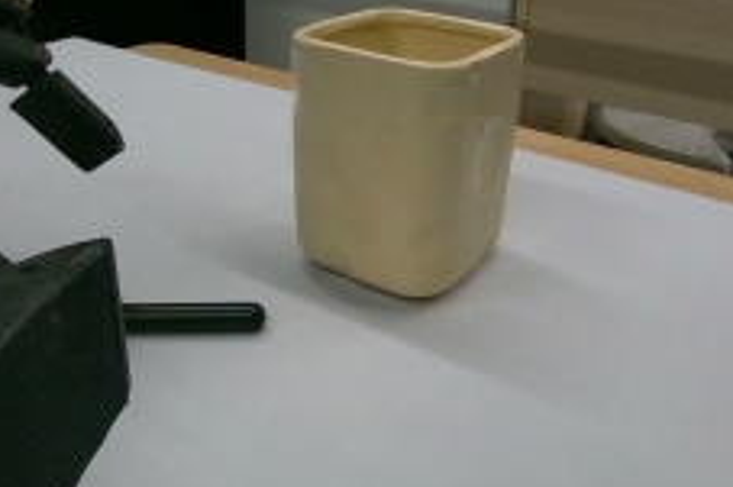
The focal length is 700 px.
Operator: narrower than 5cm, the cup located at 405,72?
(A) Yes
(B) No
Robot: B
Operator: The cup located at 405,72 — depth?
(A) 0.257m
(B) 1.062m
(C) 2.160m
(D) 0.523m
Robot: A
